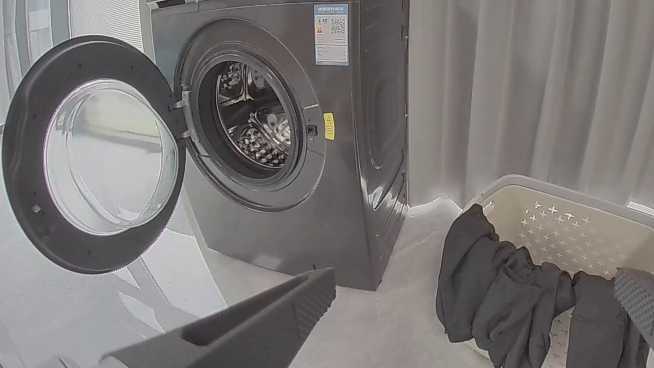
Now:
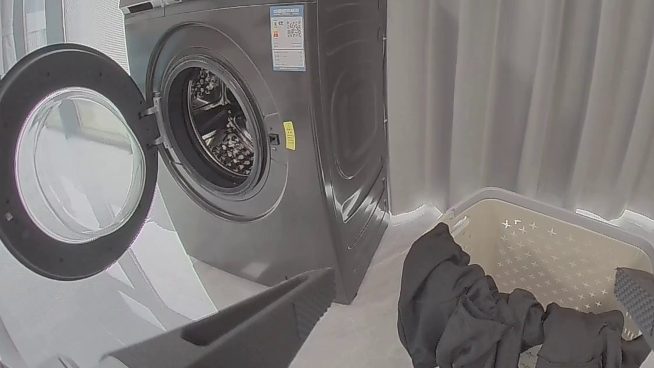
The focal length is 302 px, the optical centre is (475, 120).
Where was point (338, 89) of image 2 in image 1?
[372, 83]
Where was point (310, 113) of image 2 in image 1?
[350, 105]
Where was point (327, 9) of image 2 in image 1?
[366, 8]
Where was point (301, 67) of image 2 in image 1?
[343, 61]
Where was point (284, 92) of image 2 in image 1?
[325, 85]
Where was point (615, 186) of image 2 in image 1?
[621, 179]
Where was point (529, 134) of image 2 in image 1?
[541, 128]
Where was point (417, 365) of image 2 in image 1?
[454, 338]
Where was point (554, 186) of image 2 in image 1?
[563, 179]
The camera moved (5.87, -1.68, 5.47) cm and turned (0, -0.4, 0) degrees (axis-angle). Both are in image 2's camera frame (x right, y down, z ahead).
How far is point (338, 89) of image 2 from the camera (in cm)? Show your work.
Same point in image 1: (372, 83)
Lens distortion: too large to triangulate
Depth by eye ≈ 56.8 cm
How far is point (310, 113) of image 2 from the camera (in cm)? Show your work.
Same point in image 1: (350, 105)
Lens distortion: too large to triangulate
Depth by eye ≈ 48.5 cm
